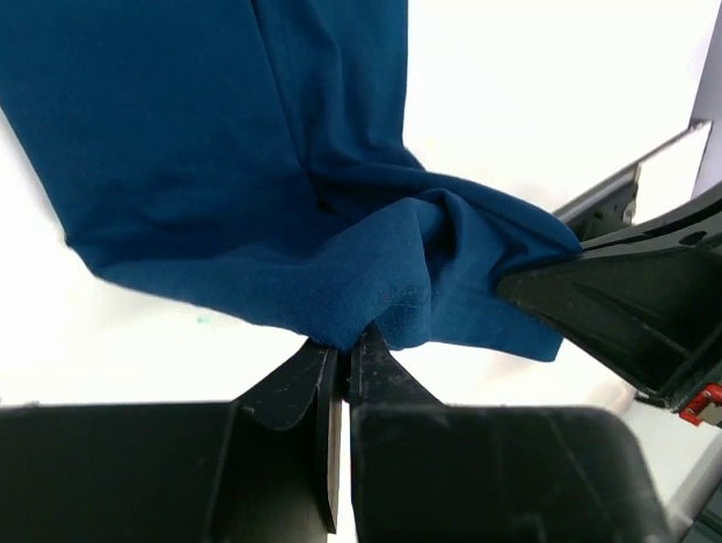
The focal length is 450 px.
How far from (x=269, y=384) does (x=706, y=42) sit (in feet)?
2.15

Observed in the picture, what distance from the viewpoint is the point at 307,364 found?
0.10 m

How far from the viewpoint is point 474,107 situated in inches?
12.58

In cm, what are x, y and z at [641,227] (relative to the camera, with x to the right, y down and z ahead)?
(11.6, -1.8, 18.4)

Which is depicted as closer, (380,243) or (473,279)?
(380,243)

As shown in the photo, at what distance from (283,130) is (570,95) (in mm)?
282

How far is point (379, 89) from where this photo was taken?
25.2cm

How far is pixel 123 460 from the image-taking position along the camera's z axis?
0.103 feet

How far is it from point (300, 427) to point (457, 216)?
13.5cm

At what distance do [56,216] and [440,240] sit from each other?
0.16 metres

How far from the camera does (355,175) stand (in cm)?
23.6

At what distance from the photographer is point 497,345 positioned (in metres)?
0.22

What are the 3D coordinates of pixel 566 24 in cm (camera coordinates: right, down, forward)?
(15.9, -19.1, 34.7)

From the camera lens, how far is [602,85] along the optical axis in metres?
0.41

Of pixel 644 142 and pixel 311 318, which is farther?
pixel 644 142

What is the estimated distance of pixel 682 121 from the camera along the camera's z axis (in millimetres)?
554

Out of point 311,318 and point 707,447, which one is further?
point 707,447
